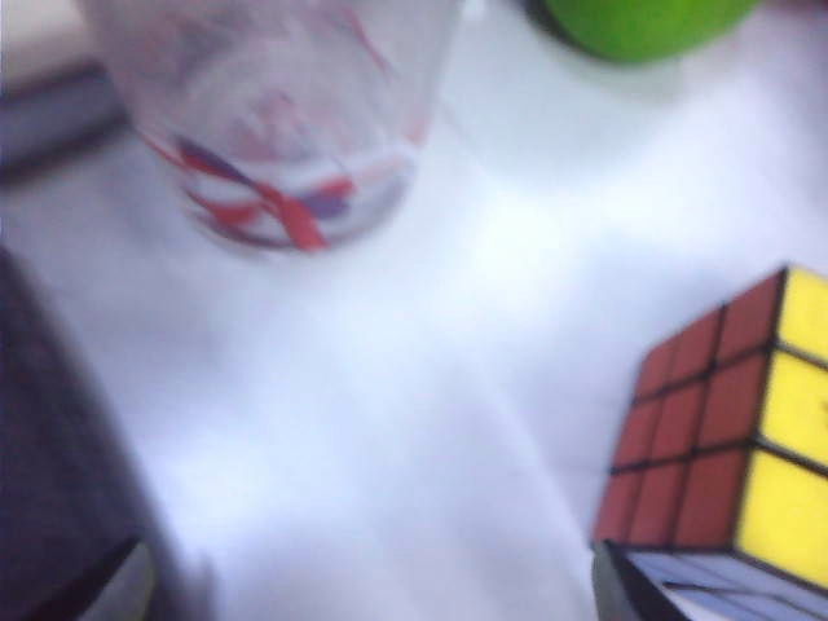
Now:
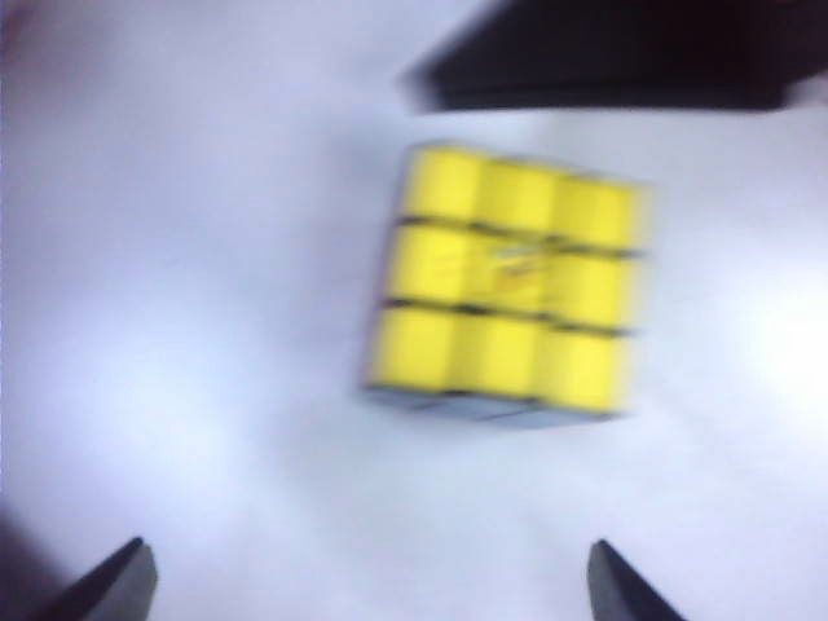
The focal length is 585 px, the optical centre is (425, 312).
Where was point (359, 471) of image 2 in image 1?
out of view
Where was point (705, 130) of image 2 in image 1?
out of view
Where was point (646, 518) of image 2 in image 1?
out of view
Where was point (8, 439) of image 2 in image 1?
out of view
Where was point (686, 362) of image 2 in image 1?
out of view
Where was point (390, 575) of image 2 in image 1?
out of view
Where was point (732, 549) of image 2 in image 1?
out of view
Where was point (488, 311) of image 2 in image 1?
out of view
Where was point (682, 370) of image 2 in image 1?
out of view
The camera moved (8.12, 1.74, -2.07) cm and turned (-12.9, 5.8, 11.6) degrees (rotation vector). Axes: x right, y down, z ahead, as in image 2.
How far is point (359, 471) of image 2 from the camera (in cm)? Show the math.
Match in image 1: out of view, so can't triangulate
Depth ~ 17.0 cm
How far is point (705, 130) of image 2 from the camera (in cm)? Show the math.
Match in image 1: out of view, so can't triangulate
Depth ~ 21.6 cm
